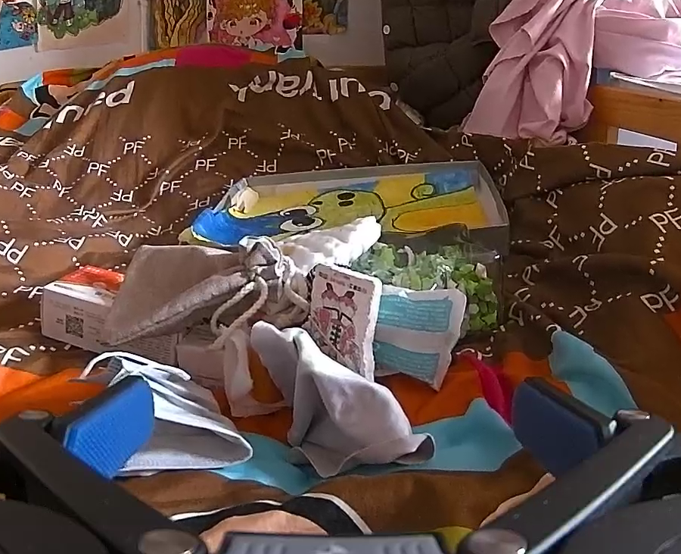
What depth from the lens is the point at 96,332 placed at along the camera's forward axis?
0.43 meters

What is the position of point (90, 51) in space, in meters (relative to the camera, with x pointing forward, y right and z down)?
(1.298, -0.665, -0.591)

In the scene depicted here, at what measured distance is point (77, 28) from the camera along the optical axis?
4.165 feet

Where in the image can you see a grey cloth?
[349, 417]

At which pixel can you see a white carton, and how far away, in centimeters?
(77, 314), 42.9 centimeters

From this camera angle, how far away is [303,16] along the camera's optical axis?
1.37 meters

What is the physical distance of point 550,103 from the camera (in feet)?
2.35

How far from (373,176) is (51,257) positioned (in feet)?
1.52

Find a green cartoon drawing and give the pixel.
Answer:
(372,205)

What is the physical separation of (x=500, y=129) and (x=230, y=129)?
44.4 centimetres

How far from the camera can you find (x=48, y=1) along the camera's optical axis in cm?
122.6

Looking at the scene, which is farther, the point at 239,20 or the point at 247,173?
the point at 239,20

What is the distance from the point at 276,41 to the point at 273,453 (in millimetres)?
1269

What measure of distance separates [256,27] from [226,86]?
0.48m

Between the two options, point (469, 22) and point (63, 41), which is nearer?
point (469, 22)

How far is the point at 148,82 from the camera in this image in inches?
38.10

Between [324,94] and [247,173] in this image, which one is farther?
[324,94]

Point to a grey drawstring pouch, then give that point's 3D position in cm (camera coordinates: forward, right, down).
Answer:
[183, 292], at (39.7, -11.4, 1.2)

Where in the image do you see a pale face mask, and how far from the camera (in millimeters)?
(183, 424), 313 millimeters

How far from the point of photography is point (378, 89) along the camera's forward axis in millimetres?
982

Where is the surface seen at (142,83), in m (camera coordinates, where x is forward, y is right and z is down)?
(0.967, -0.373, -0.360)

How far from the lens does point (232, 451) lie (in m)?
0.31
